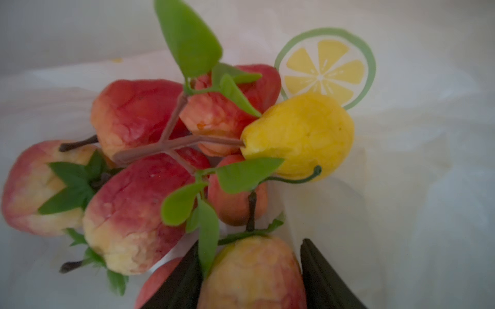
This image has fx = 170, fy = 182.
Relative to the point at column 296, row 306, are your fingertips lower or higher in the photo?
higher

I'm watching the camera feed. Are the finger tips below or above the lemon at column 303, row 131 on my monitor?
below

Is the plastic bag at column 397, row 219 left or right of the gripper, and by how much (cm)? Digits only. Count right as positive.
+10.3

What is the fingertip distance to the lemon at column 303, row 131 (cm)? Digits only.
6.5

